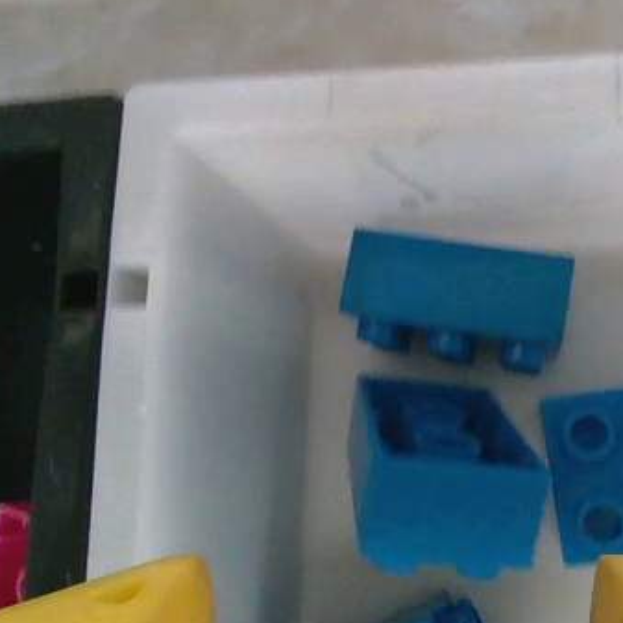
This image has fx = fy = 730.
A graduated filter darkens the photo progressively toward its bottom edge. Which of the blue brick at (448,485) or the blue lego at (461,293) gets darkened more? the blue brick
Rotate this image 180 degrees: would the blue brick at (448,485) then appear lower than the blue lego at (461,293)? no
